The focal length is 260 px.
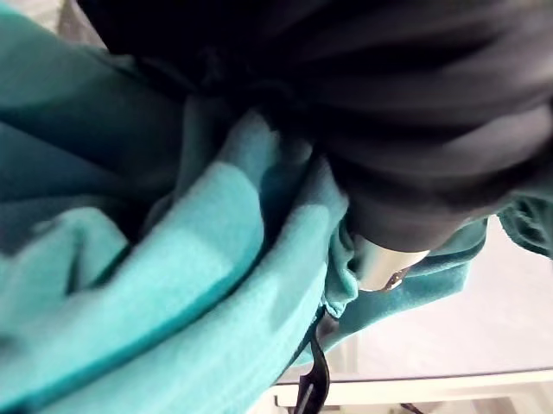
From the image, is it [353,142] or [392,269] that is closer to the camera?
[353,142]

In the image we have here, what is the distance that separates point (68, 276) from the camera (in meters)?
0.050

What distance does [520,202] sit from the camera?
0.309 feet

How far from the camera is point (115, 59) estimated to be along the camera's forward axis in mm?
74

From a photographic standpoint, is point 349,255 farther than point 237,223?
Yes

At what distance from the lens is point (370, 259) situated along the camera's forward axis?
80 mm

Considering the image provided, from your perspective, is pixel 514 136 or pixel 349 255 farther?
pixel 349 255

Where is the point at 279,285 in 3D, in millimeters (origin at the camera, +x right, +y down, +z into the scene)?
(-1, 17, 61)

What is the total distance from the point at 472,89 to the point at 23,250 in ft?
0.287

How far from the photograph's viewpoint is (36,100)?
0.216 feet

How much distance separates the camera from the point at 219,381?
2.27 inches

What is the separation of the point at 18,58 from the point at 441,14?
93 millimetres

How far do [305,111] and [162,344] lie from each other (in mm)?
60

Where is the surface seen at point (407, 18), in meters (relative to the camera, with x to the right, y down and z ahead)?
(0.018, -0.029, 0.039)

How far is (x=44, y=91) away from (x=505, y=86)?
0.100 m

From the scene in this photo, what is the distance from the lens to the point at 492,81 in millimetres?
43

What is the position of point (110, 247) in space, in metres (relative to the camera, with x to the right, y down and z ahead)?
(-0.035, 0.007, 0.053)

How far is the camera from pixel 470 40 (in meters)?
0.037

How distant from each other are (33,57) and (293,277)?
0.280ft

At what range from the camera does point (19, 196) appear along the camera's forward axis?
0.208 ft
